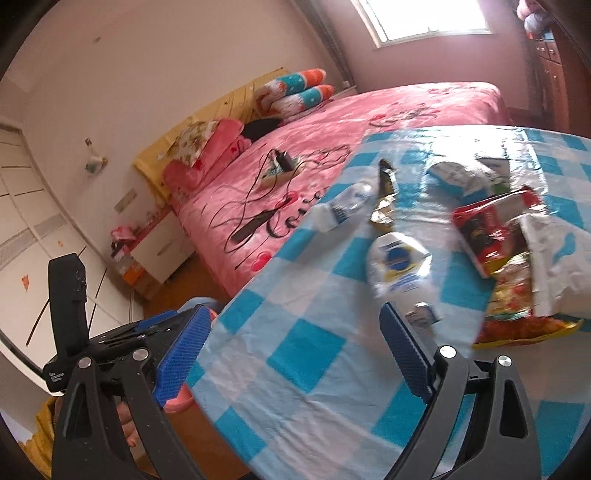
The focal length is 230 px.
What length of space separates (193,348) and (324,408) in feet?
0.361

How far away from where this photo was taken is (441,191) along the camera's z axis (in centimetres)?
23.8

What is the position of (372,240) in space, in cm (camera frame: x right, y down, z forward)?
(8.1, -0.5, 24.0)

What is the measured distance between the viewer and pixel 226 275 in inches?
22.15

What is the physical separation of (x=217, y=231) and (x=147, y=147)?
64.11 inches

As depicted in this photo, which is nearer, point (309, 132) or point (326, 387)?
point (326, 387)

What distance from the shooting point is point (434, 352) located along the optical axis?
0.069 metres

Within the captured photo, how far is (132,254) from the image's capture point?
58.10 inches

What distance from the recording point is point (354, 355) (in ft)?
0.521

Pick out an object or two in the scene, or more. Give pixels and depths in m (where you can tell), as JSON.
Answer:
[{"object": "crumpled white bag", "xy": [561, 265]}, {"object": "plastic bottle", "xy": [399, 265], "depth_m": 0.181}]

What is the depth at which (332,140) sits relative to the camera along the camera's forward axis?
2.866ft

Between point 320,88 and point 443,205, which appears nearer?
point 443,205

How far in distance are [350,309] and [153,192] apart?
7.062 feet

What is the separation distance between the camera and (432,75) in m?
1.584

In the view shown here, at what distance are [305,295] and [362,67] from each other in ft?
9.952

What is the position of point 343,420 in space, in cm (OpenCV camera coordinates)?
(3.2, 12.3, 12.3)

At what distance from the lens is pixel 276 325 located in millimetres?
217

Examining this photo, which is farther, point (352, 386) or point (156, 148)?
point (156, 148)
